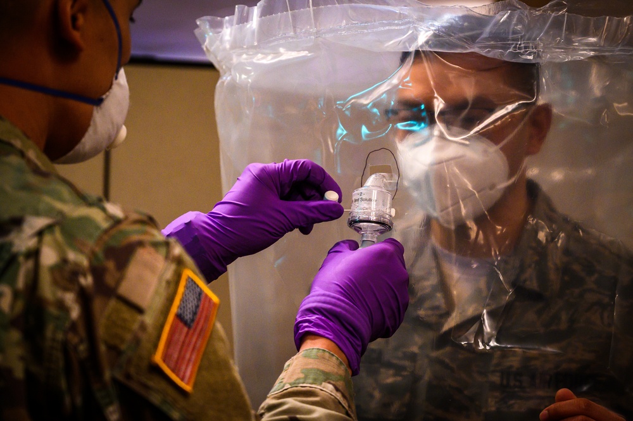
Judging by eye, the purple nitrile glove at (257, 214) is 880 mm from the camera.
The range from the camera to the white n95 respirator mask at (453, 173) is 887 mm.
From the lens, the american flag patch at (186, 330) is about 589 mm away.
Of the two, the surface at (143, 68) and the surface at (207, 311), the farther is the surface at (143, 68).
Seen from the camera, the surface at (568, 68) lies at a depth of 887 mm.
The z-distance from the camera to the surface at (492, 29) is 883 mm.
